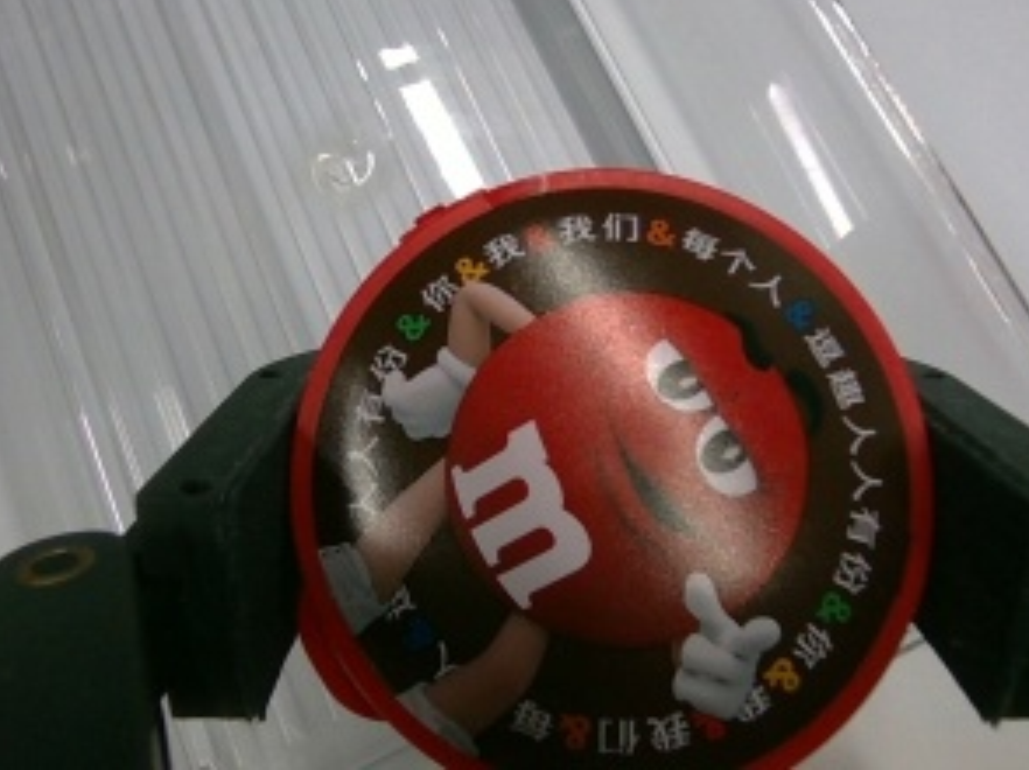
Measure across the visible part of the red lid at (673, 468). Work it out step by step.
Actual span ≈ 5.7 cm
Edges: (295, 468), (929, 468)
Apparent span = 929 - 295 = 634 px
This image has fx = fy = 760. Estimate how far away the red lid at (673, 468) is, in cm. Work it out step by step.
Depth = focal length * actual span / apparent span = 760 * 5.7 / 634 = 6.8 cm
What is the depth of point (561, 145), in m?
0.192
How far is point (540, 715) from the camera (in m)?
0.064
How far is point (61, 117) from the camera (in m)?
0.185
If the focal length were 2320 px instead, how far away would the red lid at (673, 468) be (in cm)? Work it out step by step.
Depth = focal length * actual span / apparent span = 2320 * 5.7 / 634 = 20.9 cm
